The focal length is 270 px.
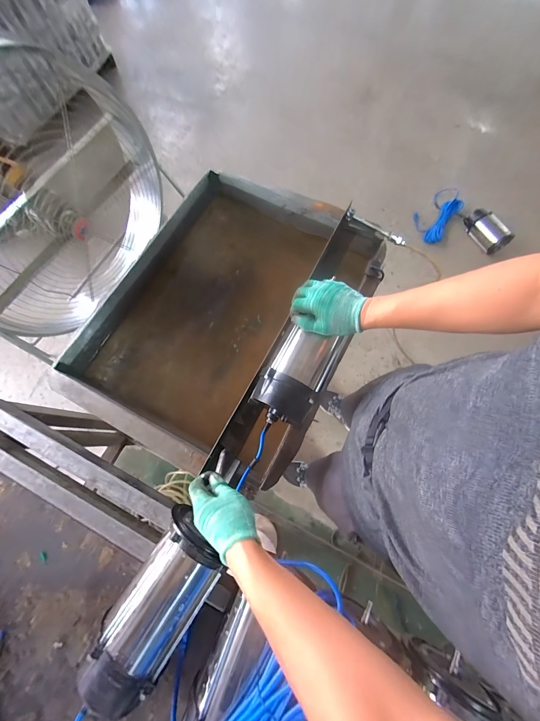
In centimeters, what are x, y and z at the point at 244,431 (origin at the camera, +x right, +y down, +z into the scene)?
(-5.6, 15.3, 59.3)

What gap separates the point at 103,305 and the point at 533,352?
80.5 cm

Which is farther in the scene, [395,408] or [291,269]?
[291,269]

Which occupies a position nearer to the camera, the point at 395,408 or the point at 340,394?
the point at 395,408

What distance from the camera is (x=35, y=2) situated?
55.19 inches

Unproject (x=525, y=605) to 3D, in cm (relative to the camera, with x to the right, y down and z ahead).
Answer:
(14.9, 14.2, 15.9)

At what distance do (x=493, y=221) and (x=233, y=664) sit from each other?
2079 millimetres

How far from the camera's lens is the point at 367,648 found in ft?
0.93

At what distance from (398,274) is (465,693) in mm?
1530

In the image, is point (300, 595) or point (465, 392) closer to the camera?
point (465, 392)

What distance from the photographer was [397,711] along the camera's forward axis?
239 millimetres

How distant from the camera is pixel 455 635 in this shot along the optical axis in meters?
0.31

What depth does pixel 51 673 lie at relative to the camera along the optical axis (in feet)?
1.56

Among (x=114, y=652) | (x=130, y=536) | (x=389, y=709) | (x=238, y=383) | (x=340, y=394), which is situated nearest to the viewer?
(x=389, y=709)

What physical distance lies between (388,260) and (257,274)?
956 millimetres

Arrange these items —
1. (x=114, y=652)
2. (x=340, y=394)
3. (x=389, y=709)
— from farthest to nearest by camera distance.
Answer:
(x=340, y=394) > (x=114, y=652) > (x=389, y=709)

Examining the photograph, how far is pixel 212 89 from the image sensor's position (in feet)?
5.91

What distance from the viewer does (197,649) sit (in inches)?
19.15

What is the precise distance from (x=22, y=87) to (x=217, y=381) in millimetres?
2145

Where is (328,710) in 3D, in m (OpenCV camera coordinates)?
(0.053, 0.320, 0.250)

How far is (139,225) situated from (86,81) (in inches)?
15.64

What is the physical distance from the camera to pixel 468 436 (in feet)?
0.87

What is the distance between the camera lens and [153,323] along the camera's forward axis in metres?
0.79
